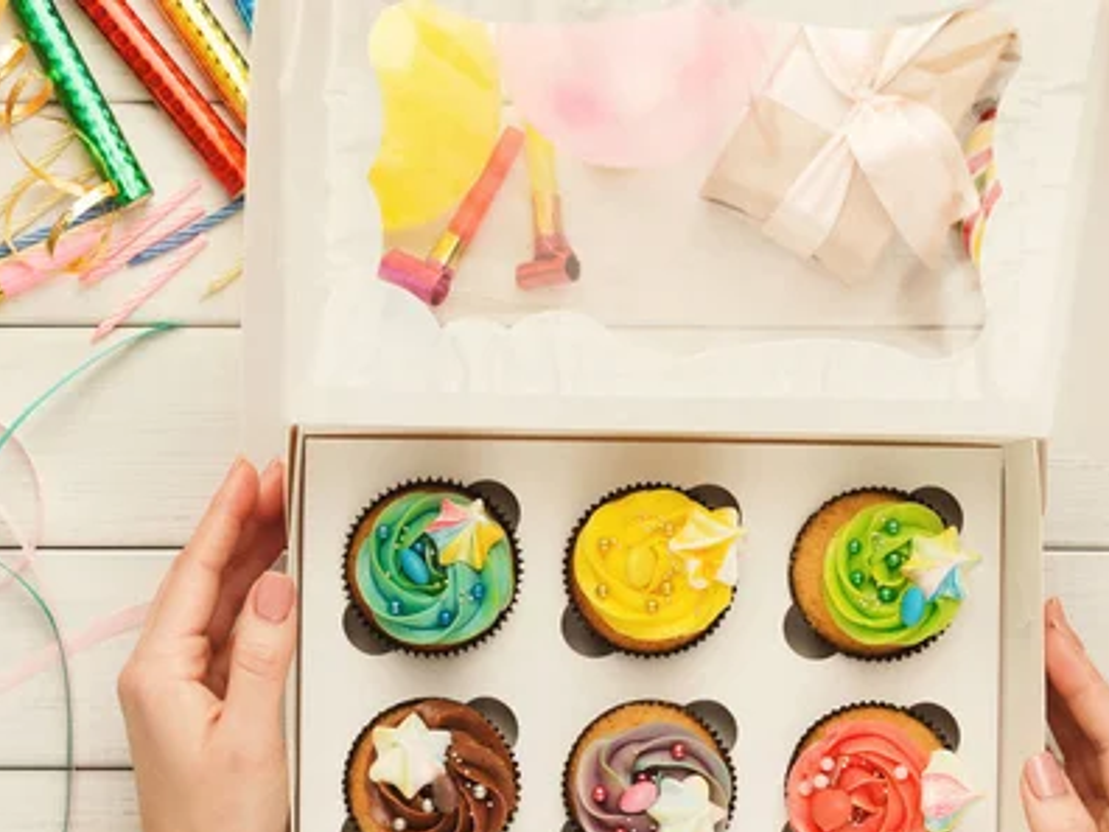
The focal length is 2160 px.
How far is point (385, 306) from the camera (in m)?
0.768
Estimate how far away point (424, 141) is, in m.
0.764
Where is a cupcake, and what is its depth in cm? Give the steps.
Location: (872, 791)
Opposite edges: (788, 813), (959, 768)
Apparent size = √((959 − 788)² + (813 − 768)²) = 177 px
True size ≈ 6.9 cm
Depth = focal length × true size ÷ apparent size = 2160 × 6.9 ÷ 177 = 84.2 cm
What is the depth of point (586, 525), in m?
0.849
